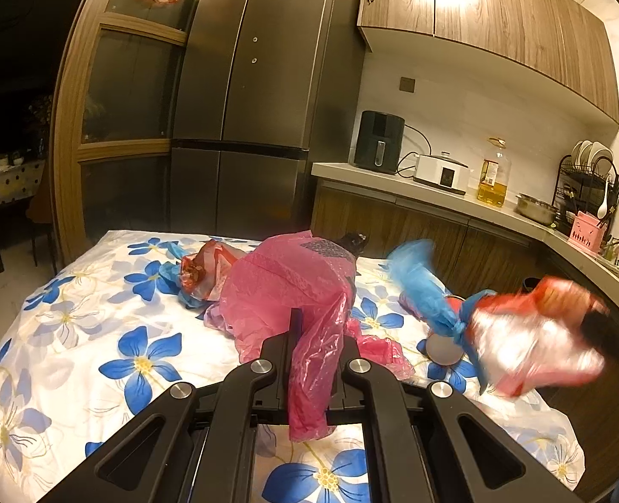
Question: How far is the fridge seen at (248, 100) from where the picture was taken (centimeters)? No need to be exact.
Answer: approx. 87cm

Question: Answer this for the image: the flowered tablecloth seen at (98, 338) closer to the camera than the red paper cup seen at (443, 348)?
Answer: yes

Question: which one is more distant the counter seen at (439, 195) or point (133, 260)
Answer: the counter seen at (439, 195)

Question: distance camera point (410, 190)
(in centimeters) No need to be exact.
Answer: approx. 89cm

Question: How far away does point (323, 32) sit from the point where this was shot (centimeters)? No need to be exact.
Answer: approx. 71cm

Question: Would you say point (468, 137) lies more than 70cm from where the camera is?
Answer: yes

